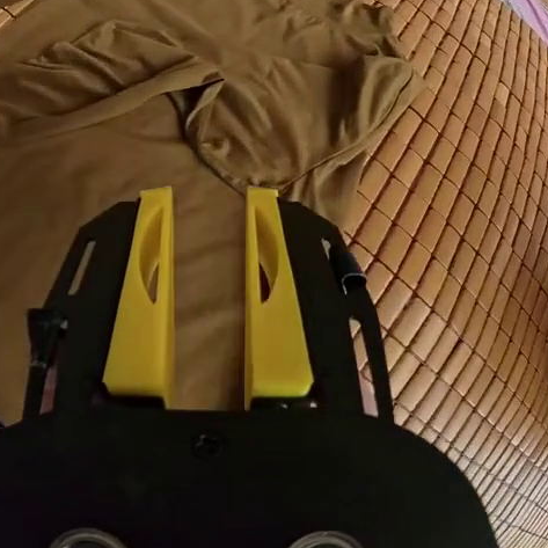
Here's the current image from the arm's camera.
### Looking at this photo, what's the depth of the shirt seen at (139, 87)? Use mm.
About 207 mm from the camera.

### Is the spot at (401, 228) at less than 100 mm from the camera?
No.

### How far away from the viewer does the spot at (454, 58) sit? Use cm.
The depth is 28.9 cm.

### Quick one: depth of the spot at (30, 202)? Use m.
Roughly 0.191 m from the viewpoint.

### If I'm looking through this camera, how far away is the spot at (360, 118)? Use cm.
I'd estimate 25.6 cm.

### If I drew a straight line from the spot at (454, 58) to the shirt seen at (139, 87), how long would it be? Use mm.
The distance is about 343 mm.

